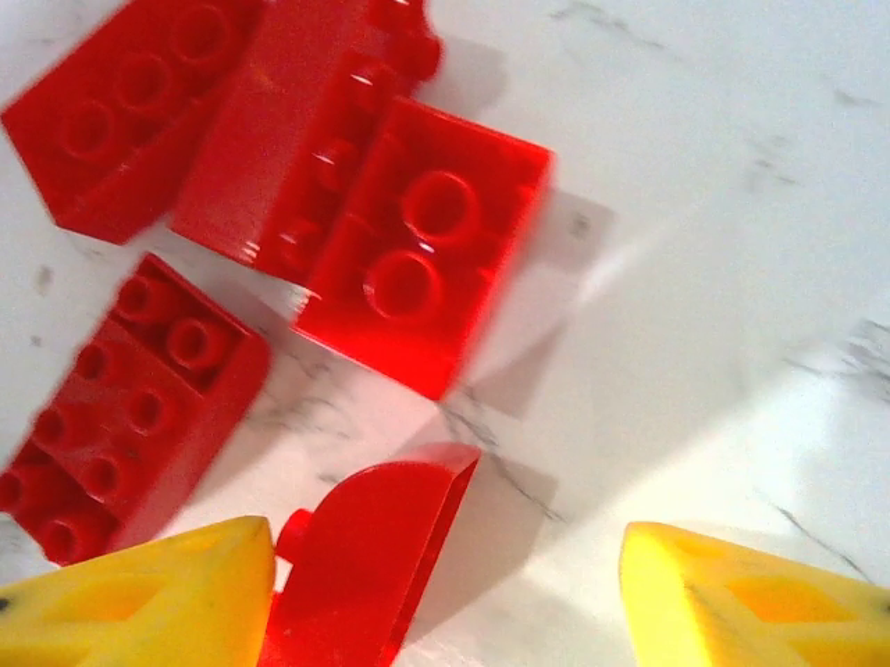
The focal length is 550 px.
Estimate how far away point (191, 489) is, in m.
0.124
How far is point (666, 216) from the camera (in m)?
0.111
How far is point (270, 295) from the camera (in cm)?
12.8
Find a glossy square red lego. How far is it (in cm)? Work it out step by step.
Position in the image: (171, 371)
Endpoints: (46, 554), (214, 304)
Size in the image = sqrt((214 - 46)**2 + (554 - 304)**2) = 301 px
Real size ~ 6.1 cm
Distance from the camera = focal length * real size / size in the image = 550 * 6.1 / 301 = 11.1 cm
